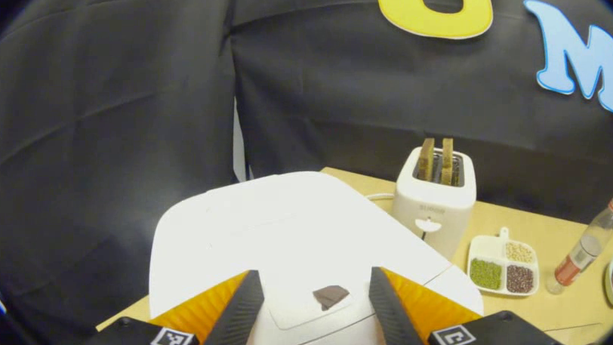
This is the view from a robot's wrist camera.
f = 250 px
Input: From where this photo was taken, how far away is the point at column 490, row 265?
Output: 33.1 cm
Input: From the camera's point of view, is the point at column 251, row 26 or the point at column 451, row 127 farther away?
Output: The point at column 251, row 26
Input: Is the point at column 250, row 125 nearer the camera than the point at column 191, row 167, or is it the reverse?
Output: The point at column 191, row 167
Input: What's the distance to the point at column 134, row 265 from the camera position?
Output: 61.9 cm
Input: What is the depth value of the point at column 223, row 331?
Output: 7.9 cm
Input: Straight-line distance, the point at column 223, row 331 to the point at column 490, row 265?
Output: 48.0 cm
